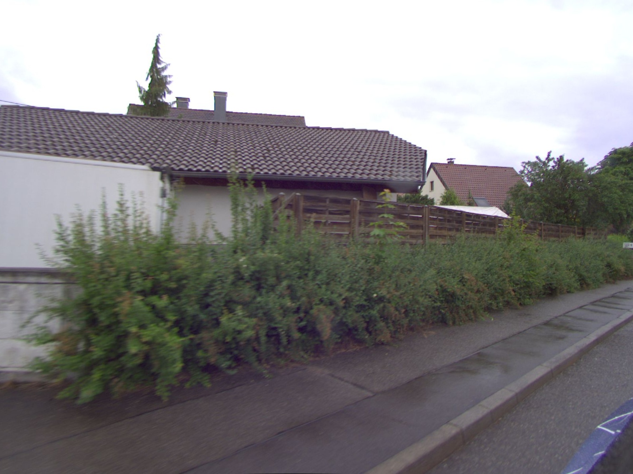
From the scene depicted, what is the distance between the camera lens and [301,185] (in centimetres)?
789

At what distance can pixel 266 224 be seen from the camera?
17.0 ft

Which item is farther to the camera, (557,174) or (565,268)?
(557,174)

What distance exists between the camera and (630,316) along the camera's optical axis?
291 inches

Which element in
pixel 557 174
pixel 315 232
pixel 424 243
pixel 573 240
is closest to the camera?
pixel 315 232

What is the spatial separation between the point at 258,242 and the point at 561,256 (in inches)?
333

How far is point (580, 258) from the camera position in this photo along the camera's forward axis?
11.2 metres

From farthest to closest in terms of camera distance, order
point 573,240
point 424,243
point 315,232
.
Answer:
point 573,240, point 424,243, point 315,232

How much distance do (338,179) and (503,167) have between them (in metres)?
38.2

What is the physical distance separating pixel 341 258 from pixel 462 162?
38003mm

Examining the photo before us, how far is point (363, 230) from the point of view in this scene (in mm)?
6001

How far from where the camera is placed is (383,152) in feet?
31.9

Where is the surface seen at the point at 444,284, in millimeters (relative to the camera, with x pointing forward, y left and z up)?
(6136, -1952, -696)

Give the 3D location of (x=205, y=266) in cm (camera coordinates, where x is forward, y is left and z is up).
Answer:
(415, 119, -31)

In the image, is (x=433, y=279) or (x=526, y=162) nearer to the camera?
(x=433, y=279)

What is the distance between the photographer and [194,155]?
7.60 meters

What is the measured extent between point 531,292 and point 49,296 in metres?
8.99

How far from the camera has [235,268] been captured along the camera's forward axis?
13.0 feet

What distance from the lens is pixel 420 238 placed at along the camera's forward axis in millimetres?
7409

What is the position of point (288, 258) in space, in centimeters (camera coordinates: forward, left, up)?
(455, 33, -24)

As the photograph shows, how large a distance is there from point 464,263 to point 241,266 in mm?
4459

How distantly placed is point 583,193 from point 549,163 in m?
2.44
